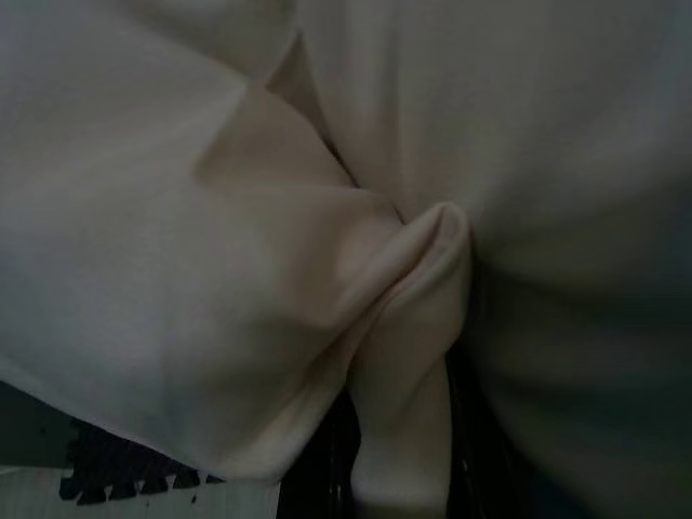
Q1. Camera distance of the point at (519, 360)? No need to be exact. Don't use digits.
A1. seventy millimetres

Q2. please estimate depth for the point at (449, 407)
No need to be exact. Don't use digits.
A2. sixty-eight millimetres

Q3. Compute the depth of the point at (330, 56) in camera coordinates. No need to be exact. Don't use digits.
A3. seventy-four millimetres

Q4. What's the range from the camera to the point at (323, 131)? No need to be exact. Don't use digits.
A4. eighty millimetres

